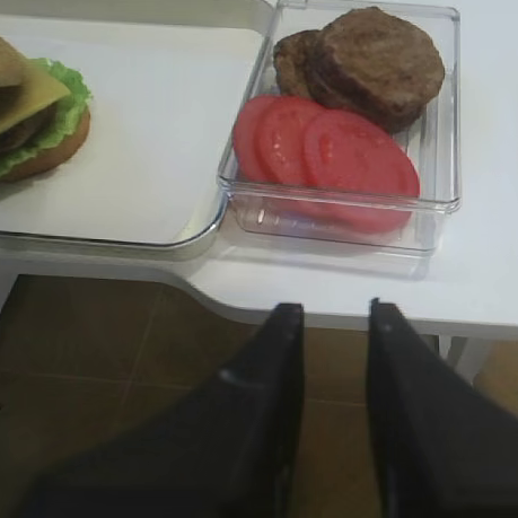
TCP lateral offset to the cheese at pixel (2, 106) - 0.199 m to the left
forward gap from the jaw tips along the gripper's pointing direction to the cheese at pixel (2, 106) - 0.239 m
